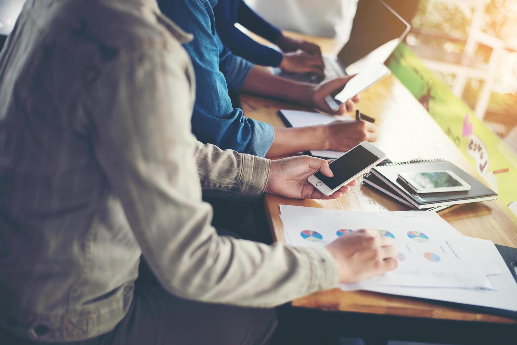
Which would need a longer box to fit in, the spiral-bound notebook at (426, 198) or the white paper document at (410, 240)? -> The white paper document.
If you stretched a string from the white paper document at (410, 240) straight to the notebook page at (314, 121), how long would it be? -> 375 millimetres.
